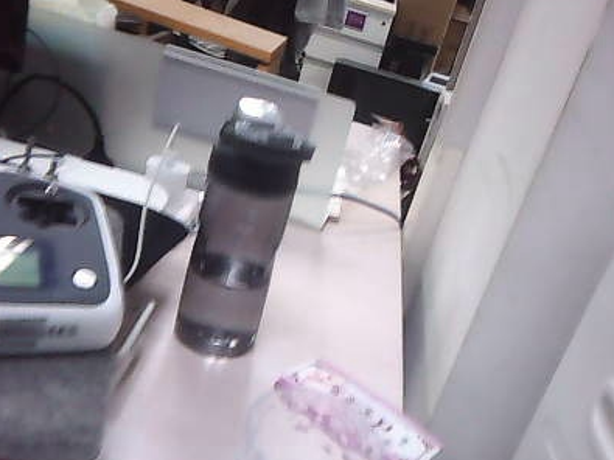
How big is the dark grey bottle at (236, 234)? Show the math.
Real span ~ 20.6 cm
Edge pixels: (200, 350), (276, 108)
Span in pixels = sqrt((276 - 200)**2 + (350 - 108)**2) = 254 px
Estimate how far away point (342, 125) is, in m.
0.839
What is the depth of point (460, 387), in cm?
60.3
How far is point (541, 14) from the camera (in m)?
0.648
